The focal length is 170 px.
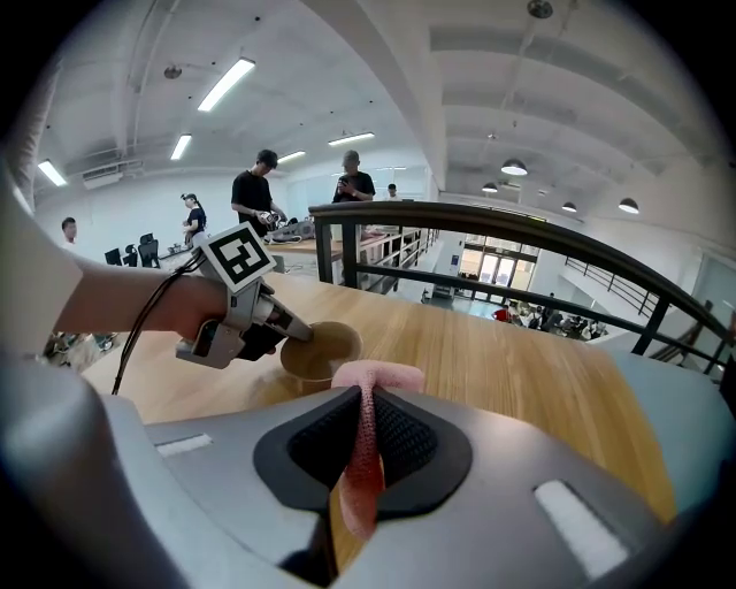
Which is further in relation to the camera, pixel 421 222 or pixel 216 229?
pixel 216 229

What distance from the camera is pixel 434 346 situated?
1.032 feet

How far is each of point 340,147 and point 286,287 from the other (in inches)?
240.69

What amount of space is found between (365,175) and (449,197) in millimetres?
6035

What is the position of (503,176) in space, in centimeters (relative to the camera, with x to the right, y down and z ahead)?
(475.2, -430.1, 438.6)

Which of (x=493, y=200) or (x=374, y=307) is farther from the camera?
(x=493, y=200)

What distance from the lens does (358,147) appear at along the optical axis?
174.23 inches

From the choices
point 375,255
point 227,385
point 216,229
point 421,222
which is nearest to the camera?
point 227,385

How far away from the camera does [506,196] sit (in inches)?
189.19

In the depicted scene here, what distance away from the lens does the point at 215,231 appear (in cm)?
423.0

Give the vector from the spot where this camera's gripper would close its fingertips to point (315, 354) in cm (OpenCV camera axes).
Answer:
(-7.2, 3.3, 15.0)

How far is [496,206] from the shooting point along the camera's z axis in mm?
5275

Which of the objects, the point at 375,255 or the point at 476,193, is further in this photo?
the point at 476,193

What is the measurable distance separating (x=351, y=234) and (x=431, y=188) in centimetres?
548.4

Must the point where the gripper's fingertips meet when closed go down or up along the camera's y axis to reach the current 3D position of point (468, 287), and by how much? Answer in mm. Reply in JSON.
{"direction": "up", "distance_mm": 96}

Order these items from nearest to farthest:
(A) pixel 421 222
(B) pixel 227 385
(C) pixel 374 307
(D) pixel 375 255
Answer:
(B) pixel 227 385
(C) pixel 374 307
(A) pixel 421 222
(D) pixel 375 255

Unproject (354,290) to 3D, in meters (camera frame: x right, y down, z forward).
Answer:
(-0.038, -0.028, 0.529)

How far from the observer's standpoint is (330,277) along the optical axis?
2.688 ft

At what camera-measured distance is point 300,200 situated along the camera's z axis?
5.655m

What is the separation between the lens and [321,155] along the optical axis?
4685 mm

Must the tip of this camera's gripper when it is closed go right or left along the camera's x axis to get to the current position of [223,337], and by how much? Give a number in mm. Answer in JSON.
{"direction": "left", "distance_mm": 155}

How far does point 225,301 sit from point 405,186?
5.900 meters

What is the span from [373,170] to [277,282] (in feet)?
18.911

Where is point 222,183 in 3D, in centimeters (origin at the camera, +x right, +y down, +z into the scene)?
(-452.8, -364.1, 389.3)

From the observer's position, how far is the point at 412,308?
43.8 centimetres

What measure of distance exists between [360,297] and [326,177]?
624.8 cm

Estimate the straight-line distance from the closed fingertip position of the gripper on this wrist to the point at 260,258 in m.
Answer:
0.176
